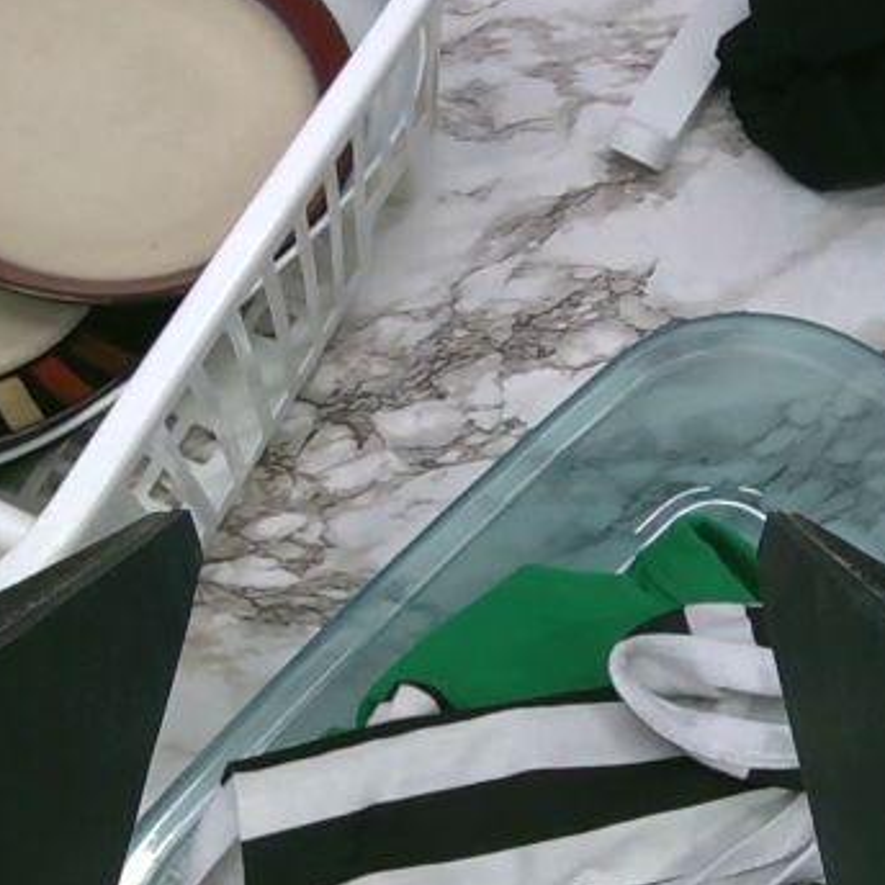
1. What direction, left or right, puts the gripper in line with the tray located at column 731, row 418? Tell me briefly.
Right, I think.
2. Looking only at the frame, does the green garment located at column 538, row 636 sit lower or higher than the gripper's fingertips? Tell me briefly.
The green garment located at column 538, row 636 is lower in the frame.
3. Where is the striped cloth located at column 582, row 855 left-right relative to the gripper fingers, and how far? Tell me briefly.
About 2.4 centimeters to the right.
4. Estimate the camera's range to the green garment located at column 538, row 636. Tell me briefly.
Around 33.7 centimeters.
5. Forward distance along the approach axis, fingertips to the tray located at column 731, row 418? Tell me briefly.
Roughly 20.1 centimeters ahead of the tips.
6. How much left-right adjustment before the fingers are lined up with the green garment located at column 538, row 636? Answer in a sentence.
It's 1.3 centimeters to the right.
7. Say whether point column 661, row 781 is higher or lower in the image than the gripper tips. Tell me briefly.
Point column 661, row 781 is lower in the image.
